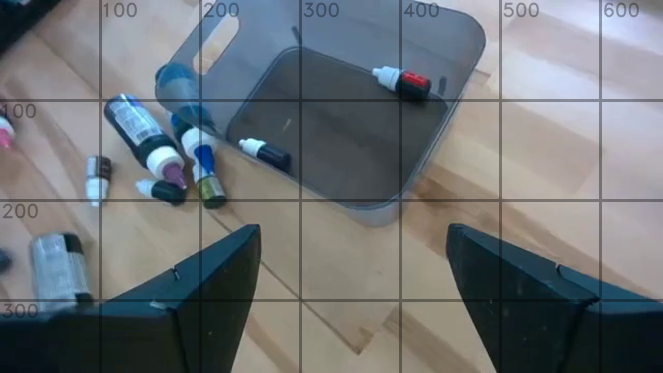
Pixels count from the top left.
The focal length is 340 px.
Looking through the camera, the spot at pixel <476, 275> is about nine centimetres away.
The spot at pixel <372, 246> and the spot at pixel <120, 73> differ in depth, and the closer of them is the spot at pixel <372, 246>.
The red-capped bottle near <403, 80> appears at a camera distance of twenty-seven centimetres.
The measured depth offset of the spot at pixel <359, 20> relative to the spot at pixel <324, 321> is seven centimetres.
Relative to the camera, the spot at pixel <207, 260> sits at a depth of eight centimetres.
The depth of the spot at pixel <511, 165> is twenty-five centimetres.
